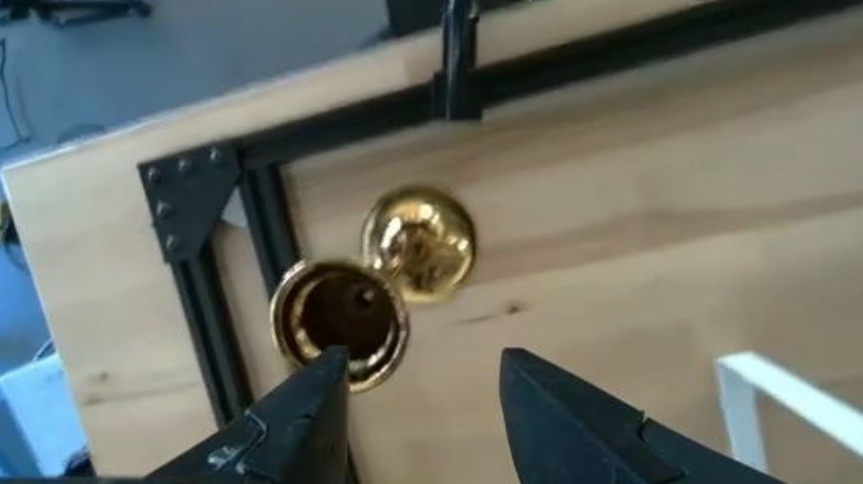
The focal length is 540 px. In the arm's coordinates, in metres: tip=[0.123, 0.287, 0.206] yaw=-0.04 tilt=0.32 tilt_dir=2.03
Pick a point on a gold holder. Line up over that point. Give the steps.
Gold holder: pixel (419, 274)
Where the gripper would land: (452, 298)
Offset right in the picture ≈ -0.019 m
Offset up in the picture ≈ 0.015 m
Picture right, in the arm's axes = (cos(yaw), sin(yaw)) = (cos(-0.04), sin(-0.04)) = (0.999, -0.040)
Picture up, in the arm's axes = (-sin(yaw), cos(yaw)) = (0.040, 0.999)
Move = offset right × picture right + offset up × picture up = -0.019 × (0.999, -0.040) + 0.015 × (0.040, 0.999) = (-0.018, 0.016) m
New position = tip + move = (0.123, 0.287) + (-0.018, 0.016) = (0.105, 0.303) m
Distance to move = √((-0.018)² + 0.016²) = 0.024 m
Lined up before the move (within 0.02 m)? 0.024 ≥ 0.02, so no
